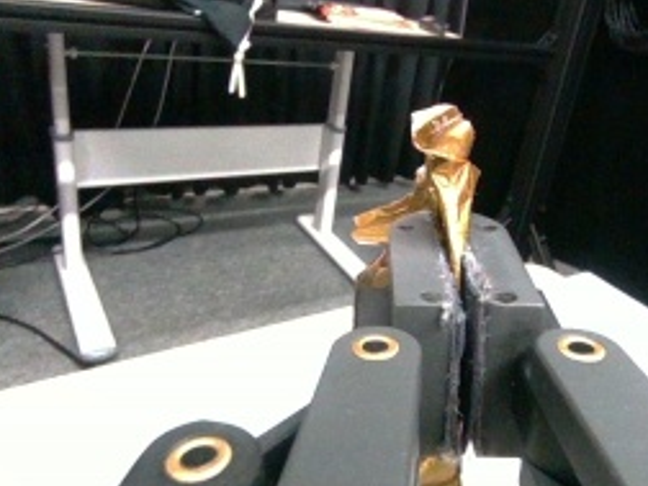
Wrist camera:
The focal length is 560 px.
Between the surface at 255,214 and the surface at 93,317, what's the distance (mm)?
Roughly 737 mm in a straight line.

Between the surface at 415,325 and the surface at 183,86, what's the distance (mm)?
Roughly 1718 mm in a straight line.

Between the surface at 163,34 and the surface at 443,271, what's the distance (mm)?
Roughly 896 mm in a straight line.

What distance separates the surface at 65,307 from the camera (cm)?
145.5 cm.

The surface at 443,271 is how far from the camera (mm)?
Somewhere near 88 mm.

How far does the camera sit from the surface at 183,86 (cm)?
167.8 cm, roughly.

